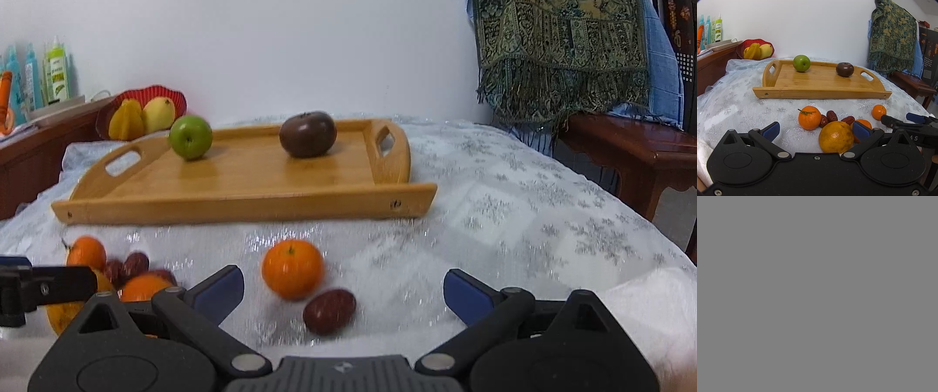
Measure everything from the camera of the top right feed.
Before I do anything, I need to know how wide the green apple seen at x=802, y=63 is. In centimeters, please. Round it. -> around 6 centimeters
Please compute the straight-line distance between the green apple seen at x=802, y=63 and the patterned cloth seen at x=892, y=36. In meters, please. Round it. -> around 0.84 meters
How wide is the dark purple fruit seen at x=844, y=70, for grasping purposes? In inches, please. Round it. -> around 3 inches
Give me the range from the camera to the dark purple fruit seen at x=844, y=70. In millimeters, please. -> around 380 millimeters
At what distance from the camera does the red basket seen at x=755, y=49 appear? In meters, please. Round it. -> around 0.44 meters
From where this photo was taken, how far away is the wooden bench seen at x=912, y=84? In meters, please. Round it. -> around 0.54 meters
